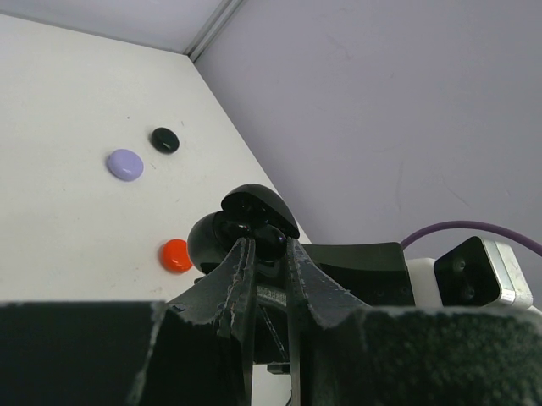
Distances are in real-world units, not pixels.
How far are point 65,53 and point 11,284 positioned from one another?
389 mm

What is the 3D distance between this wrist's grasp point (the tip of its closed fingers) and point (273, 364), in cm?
9.8

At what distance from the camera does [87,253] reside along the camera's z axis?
15.20 inches

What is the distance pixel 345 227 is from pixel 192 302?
69.6cm

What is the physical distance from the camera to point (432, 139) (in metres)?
0.630

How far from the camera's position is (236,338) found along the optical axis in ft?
0.229

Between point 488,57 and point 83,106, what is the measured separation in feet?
2.182

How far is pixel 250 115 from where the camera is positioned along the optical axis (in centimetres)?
80.1

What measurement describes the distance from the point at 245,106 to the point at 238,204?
69.3cm

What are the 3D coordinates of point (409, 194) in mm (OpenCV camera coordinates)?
(280, -23, 671)

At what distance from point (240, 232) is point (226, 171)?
0.526 m

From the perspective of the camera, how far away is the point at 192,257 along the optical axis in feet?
0.523

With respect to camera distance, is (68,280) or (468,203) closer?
(68,280)

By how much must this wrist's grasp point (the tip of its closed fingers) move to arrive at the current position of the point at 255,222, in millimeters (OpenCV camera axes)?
(-7, -10, 4)

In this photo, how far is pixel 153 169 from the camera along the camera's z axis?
528mm

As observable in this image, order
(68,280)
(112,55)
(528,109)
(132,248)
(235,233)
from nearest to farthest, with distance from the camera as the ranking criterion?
1. (235,233)
2. (68,280)
3. (132,248)
4. (528,109)
5. (112,55)

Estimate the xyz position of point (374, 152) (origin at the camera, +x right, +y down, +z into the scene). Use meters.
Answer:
(0.214, -0.111, 0.685)

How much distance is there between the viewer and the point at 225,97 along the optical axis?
821mm

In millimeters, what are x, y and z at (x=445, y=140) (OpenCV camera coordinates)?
(327, -123, 620)

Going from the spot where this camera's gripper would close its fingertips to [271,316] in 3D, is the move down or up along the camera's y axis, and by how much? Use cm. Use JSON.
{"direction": "down", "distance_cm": 4.2}

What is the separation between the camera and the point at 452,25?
1.887 ft

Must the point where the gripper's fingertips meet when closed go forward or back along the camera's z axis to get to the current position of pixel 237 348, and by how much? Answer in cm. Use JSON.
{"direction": "back", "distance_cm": 7.8}

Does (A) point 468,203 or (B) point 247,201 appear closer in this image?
(B) point 247,201

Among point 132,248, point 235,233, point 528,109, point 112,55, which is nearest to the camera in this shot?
point 235,233

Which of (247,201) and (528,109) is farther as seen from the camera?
(528,109)

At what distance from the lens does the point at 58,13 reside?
551 millimetres

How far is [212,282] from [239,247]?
0.122 ft
